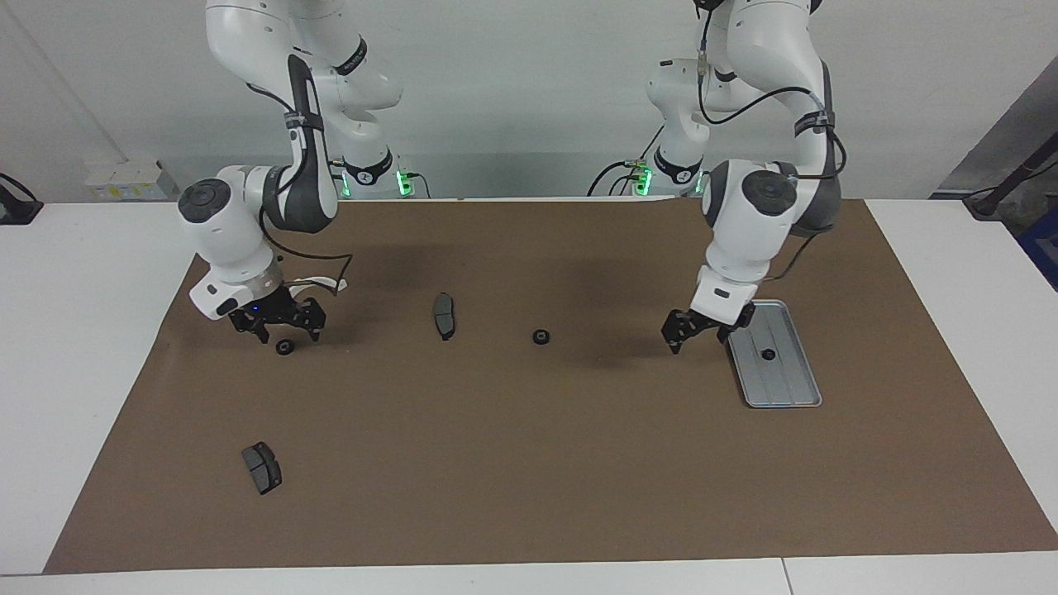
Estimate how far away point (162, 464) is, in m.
0.857
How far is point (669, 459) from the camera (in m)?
0.877
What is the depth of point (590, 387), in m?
0.954
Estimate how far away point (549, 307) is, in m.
1.064
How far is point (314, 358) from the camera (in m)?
0.979
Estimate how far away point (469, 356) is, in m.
0.990
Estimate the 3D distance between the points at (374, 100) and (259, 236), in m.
0.508
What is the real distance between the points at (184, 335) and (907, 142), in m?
2.422
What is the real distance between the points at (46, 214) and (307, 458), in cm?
93.6
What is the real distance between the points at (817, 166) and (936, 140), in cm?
174.4
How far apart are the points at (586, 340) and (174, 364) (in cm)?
79.0
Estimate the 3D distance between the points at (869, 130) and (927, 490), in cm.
153.1
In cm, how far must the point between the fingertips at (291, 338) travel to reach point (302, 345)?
5.4
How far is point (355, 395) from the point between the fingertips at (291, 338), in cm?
16.0
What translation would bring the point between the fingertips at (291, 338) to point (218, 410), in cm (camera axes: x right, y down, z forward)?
-11.7, 12.7, -2.9
